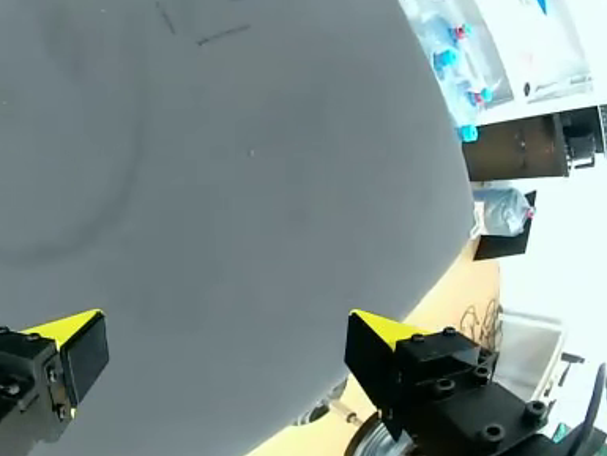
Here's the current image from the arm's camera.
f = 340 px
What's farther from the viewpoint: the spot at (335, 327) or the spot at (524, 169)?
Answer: The spot at (524, 169).
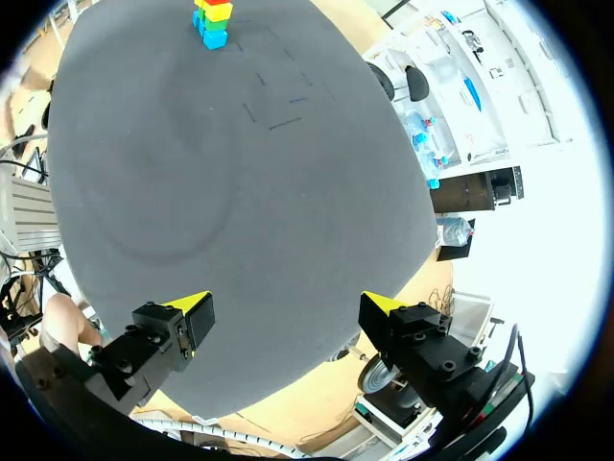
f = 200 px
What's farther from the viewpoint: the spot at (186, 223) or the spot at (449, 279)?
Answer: The spot at (449, 279).
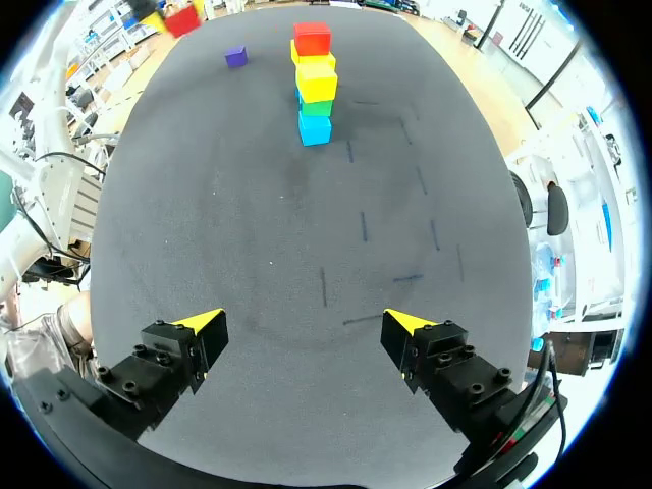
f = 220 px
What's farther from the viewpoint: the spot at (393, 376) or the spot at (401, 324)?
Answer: The spot at (393, 376).
